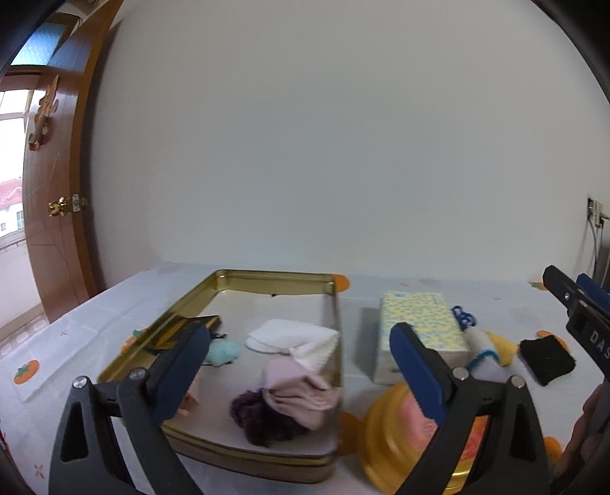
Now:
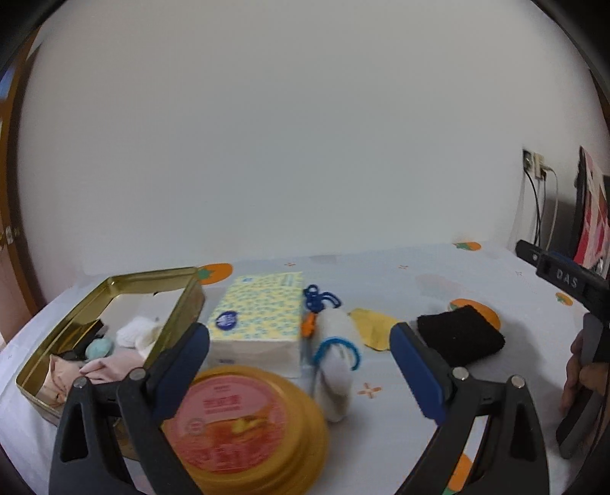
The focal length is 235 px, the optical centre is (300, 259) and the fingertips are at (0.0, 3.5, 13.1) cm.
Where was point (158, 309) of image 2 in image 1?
[287, 313]
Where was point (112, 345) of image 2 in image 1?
[243, 348]
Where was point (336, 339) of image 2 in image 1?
[489, 351]
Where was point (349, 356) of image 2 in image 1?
[496, 366]
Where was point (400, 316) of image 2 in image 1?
[506, 340]
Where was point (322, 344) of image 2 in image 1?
[478, 355]
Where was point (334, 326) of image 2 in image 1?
[485, 341]
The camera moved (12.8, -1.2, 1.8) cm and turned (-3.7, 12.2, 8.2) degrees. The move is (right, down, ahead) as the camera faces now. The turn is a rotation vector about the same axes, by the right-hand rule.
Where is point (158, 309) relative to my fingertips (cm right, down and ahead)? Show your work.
Match in image 1: (287, 313)
Lens distortion: too large to triangulate
Depth by eye: about 28.9 cm
Right of the camera: about -20.4 cm
Down from the camera: about 7.2 cm
From the fingertips = (right, down, depth) - fingertips = (-20.4, 7.2, 28.9) - (0.0, 3.5, 13.1) = (-20.4, 3.7, 15.8) cm
Would the fingertips close on that exact spot? no
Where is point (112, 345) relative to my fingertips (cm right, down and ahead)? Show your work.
Match in image 1: (243, 348)
Lens distortion: too large to triangulate
Depth by eye: about 20.8 cm
Right of the camera: about -23.4 cm
Down from the camera: about 10.7 cm
From the fingertips = (right, down, depth) - fingertips = (-23.4, 10.7, 20.8) - (0.0, 3.5, 13.1) = (-23.4, 7.2, 7.7) cm
Would the fingertips close on that exact spot? no
